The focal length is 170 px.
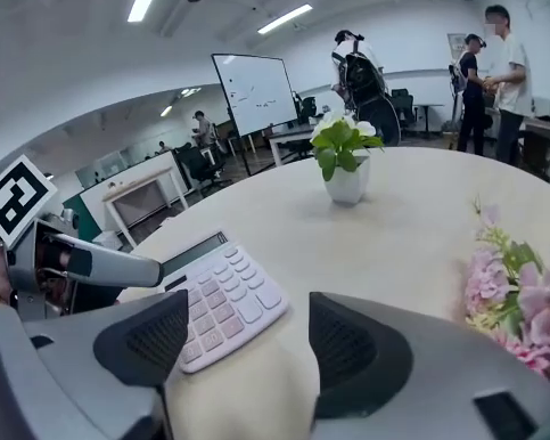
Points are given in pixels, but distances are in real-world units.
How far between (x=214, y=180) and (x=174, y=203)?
986 mm

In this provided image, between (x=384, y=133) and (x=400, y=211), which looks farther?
(x=384, y=133)

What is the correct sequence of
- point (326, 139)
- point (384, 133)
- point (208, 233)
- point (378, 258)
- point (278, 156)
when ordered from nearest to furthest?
point (378, 258) < point (326, 139) < point (208, 233) < point (384, 133) < point (278, 156)

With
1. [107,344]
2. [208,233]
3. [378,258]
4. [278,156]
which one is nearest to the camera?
[107,344]

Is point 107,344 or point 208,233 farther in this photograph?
point 208,233

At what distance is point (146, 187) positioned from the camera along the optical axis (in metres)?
2.58

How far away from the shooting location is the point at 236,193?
52.2cm

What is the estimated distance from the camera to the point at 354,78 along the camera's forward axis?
3.845 ft

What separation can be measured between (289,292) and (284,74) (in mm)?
2900

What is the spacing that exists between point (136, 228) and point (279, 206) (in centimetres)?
326.4

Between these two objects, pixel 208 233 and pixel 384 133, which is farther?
pixel 384 133

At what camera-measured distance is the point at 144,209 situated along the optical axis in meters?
2.63

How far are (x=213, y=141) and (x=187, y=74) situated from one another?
177.0 cm

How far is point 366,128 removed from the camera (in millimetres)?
235

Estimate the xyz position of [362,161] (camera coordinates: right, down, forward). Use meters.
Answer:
(0.153, -0.098, 0.278)

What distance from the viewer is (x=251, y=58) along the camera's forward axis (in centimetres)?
158.4

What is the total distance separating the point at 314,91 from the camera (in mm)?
4202

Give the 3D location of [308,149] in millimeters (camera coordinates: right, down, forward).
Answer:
(607, -1222, 2912)

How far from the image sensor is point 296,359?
12.9 cm

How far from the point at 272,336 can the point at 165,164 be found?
11.473 ft

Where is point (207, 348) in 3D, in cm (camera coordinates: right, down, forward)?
(-5.8, 12.2, 13.5)

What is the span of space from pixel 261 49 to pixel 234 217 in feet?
20.27

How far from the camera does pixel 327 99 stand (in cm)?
419.8
